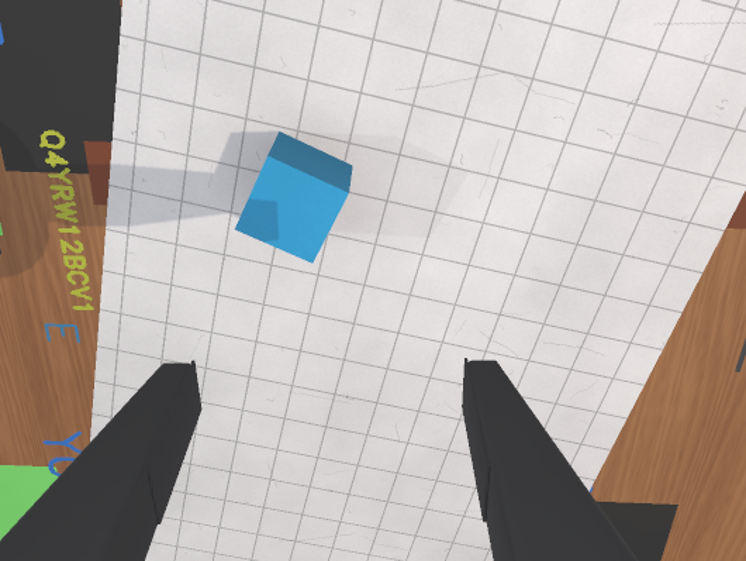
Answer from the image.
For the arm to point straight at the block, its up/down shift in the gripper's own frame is 0.7 cm up.
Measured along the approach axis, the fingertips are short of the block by 8.7 cm.
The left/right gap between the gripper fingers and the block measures 1.6 cm left.
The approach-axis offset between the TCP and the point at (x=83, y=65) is 11.3 cm.
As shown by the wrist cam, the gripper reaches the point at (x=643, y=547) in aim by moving down.
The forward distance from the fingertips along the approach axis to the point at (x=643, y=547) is 11.5 cm.
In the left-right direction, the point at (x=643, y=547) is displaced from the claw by 13.8 cm right.
